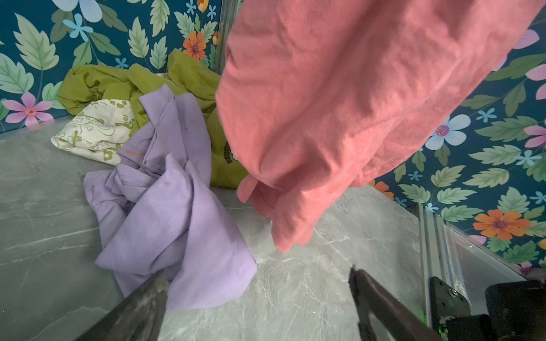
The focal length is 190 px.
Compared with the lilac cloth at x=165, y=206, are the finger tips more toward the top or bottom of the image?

Bottom

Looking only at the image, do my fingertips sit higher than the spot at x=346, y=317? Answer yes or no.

Yes

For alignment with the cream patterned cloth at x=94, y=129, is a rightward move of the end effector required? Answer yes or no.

No

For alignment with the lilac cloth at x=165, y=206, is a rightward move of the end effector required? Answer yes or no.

No

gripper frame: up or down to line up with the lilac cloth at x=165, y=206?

Down

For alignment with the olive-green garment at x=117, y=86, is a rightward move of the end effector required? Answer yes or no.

No

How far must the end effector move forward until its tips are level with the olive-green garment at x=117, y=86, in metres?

About 0.333 metres

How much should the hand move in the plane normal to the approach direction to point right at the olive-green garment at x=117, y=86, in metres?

Left: 0.269 metres, then up: 0.063 metres

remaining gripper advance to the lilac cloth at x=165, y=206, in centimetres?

About 11.4 centimetres

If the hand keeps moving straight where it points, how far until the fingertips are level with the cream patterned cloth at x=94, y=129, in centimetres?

About 23.3 centimetres

